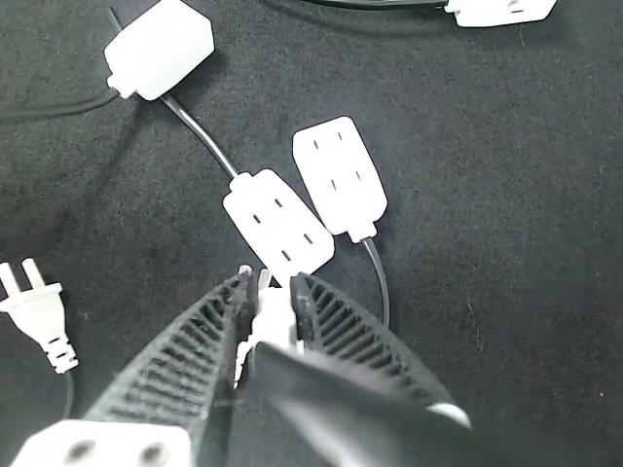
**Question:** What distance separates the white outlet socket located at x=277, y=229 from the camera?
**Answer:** Roughly 18.5 centimeters

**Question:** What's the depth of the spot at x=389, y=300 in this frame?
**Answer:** Roughly 19.8 centimeters

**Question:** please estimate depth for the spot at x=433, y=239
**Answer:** Roughly 20.4 centimeters

